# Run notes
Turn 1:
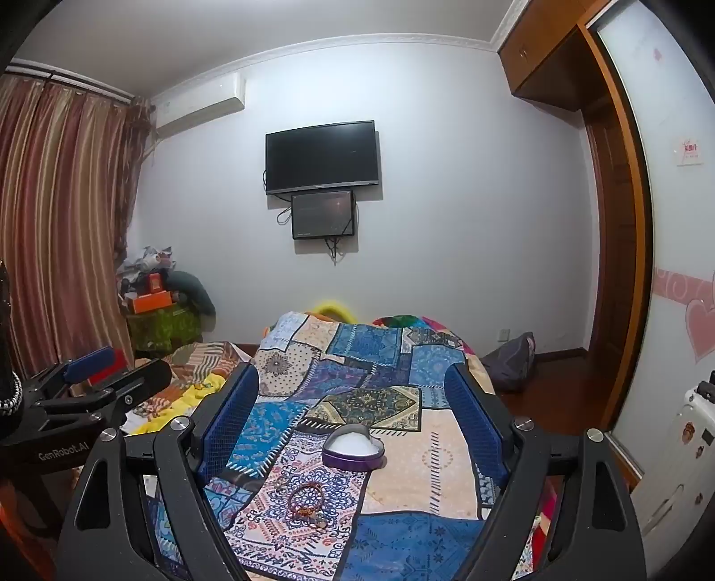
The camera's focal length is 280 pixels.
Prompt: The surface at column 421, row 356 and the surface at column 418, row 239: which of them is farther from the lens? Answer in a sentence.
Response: Between the surface at column 421, row 356 and the surface at column 418, row 239, the more distant from the lens is the surface at column 418, row 239.

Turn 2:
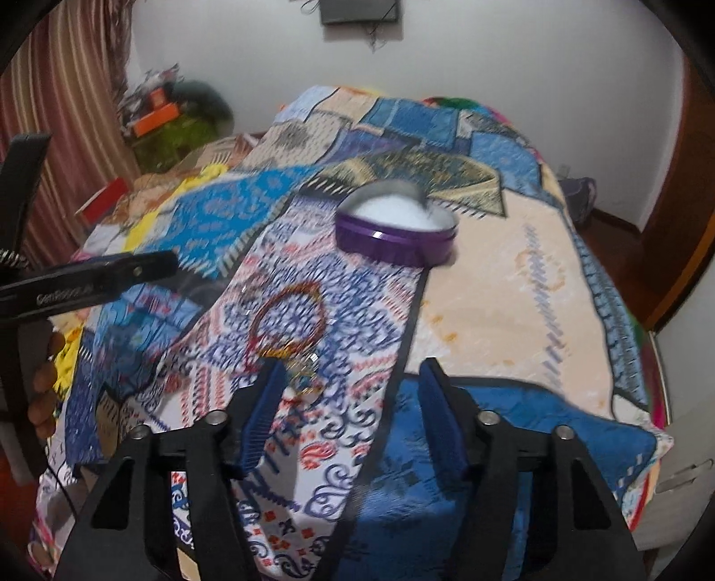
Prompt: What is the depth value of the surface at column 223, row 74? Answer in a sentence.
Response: The camera is separated from the surface at column 223, row 74 by 3.9 ft.

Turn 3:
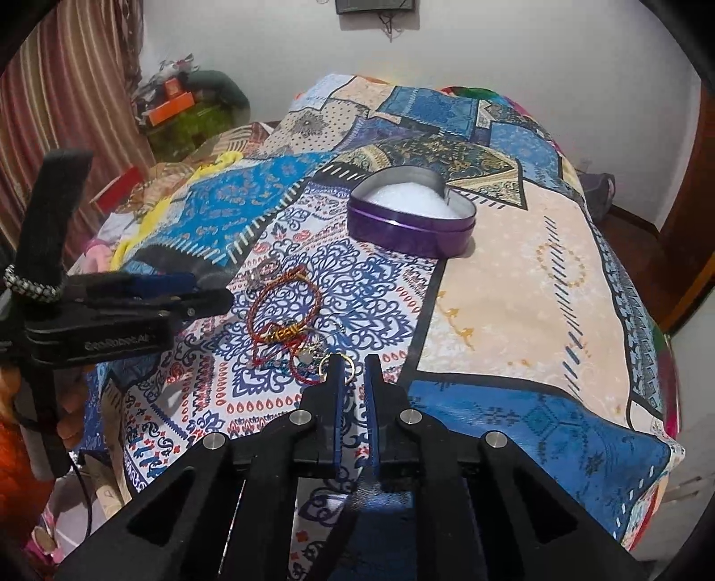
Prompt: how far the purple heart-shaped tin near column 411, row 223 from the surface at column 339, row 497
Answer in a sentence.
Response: Measured in 3D, the distance from the purple heart-shaped tin near column 411, row 223 to the surface at column 339, row 497 is 0.6 ft.

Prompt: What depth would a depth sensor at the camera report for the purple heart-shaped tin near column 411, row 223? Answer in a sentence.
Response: The distance between the camera and the purple heart-shaped tin near column 411, row 223 comes out to 0.6 ft.

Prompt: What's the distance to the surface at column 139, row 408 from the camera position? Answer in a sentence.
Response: The camera sees the surface at column 139, row 408 at a depth of 0.4 ft.

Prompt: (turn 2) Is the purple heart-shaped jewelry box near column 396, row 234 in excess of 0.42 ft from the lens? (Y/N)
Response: Y

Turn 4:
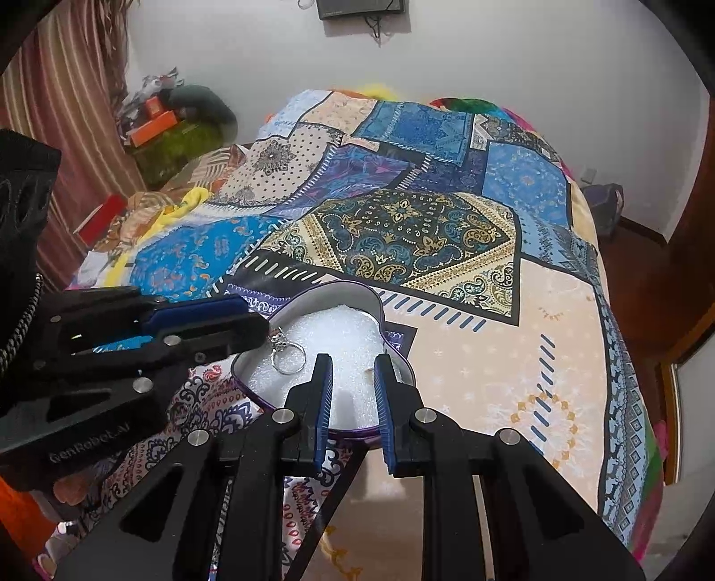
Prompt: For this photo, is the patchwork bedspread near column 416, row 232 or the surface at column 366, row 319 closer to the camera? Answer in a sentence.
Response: Weighing the patchwork bedspread near column 416, row 232 against the surface at column 366, row 319 for camera distance, the nearer is the surface at column 366, row 319.

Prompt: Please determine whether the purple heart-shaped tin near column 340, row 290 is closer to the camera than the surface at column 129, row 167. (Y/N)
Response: Y

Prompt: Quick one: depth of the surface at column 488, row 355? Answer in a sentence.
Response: The distance between the camera and the surface at column 488, row 355 comes out to 0.5 ft.

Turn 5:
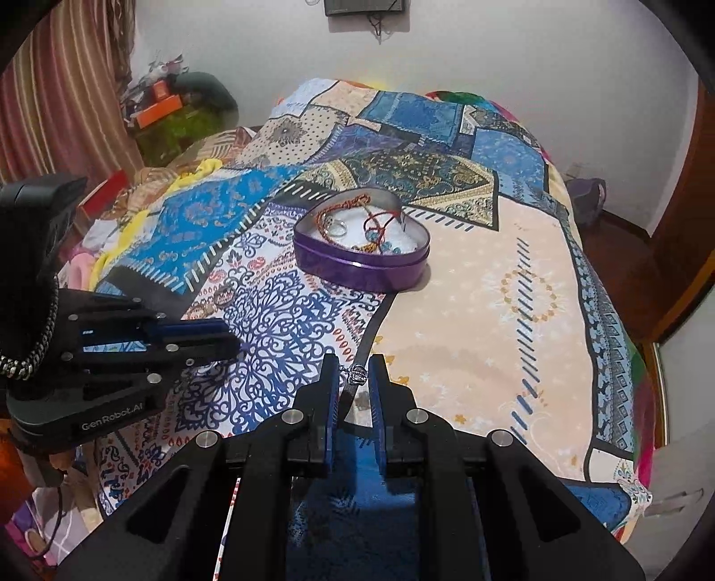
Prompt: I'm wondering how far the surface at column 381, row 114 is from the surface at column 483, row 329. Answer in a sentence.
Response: The surface at column 381, row 114 lies at a distance from the surface at column 483, row 329 of about 2.2 ft.

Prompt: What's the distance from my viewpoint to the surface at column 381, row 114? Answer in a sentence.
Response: Measured from the camera, the surface at column 381, row 114 is 2.0 ft away.

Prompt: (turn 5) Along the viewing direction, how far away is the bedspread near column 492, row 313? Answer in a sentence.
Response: Looking through the camera, the bedspread near column 492, row 313 is about 0.6 ft away.

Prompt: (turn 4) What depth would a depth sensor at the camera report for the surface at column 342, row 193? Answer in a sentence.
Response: The depth of the surface at column 342, row 193 is 1.1 ft.

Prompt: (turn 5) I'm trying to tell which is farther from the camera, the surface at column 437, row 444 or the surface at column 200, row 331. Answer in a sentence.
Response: For the surface at column 437, row 444 versus the surface at column 200, row 331, the deeper object is the surface at column 200, row 331.

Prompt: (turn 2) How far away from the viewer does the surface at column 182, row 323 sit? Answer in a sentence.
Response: Along the camera's viewing axis, the surface at column 182, row 323 is 0.7 ft out.

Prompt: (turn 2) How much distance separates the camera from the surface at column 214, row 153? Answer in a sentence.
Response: Along the camera's viewing axis, the surface at column 214, row 153 is 3.2 ft out.

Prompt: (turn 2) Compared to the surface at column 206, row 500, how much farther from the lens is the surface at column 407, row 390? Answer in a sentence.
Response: With the surface at column 206, row 500 set to zero depth, the surface at column 407, row 390 sits at 0.3 ft.

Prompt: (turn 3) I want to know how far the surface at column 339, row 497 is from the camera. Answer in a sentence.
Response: As far as I can tell, the surface at column 339, row 497 is 0.3 ft from the camera.

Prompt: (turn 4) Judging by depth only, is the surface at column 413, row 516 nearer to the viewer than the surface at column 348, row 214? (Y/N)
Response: Y

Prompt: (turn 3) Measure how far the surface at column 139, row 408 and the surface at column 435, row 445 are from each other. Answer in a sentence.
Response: The Euclidean distance from the surface at column 139, row 408 to the surface at column 435, row 445 measures 0.6 ft.

